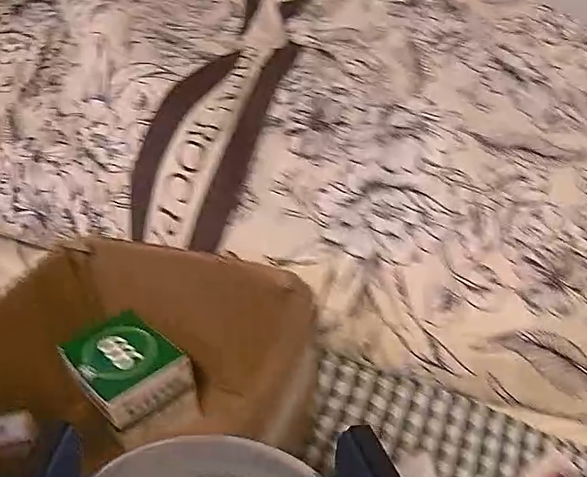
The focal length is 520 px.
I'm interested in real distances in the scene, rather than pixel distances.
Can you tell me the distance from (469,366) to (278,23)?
52.3 centimetres

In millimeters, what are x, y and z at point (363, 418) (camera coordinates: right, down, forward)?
(63, 152, 430)

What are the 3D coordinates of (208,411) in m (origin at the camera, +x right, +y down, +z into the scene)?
(-0.071, 0.147, 0.428)

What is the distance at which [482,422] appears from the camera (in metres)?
0.42

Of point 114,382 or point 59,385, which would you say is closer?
point 114,382

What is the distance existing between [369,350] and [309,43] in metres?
0.41

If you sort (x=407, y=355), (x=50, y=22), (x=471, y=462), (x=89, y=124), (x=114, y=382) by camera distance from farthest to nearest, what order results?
(x=50, y=22), (x=89, y=124), (x=407, y=355), (x=471, y=462), (x=114, y=382)

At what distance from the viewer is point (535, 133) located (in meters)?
0.49

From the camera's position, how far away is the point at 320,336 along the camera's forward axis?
1.526ft

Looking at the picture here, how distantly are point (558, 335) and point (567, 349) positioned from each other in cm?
1.5

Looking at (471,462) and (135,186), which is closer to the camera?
(471,462)

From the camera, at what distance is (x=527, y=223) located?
1.431 feet

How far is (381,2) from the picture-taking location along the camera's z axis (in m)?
0.69

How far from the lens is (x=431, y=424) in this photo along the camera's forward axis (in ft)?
1.40

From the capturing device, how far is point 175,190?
0.52 metres

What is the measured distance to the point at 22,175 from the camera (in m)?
0.59

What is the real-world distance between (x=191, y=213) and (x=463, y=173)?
0.874 ft

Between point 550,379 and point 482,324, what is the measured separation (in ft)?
0.26

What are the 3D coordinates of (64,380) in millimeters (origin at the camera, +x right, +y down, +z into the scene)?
(-198, 123, 416)

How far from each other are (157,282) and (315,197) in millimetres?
177

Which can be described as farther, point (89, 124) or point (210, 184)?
point (89, 124)

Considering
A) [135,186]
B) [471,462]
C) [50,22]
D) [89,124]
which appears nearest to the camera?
[471,462]

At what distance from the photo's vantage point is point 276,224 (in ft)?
1.64
